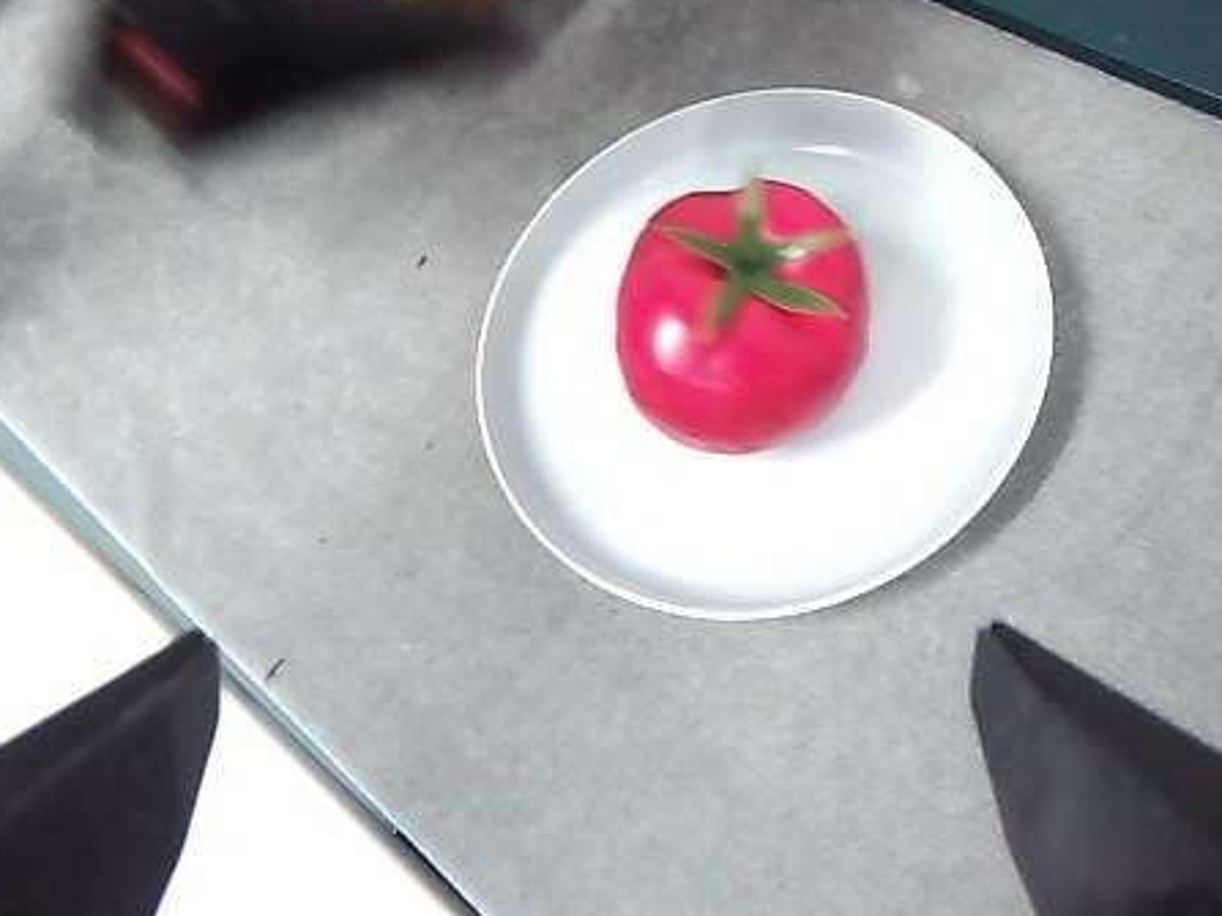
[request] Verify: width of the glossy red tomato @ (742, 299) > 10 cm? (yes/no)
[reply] No.
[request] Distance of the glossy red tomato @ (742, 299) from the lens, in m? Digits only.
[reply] 0.350
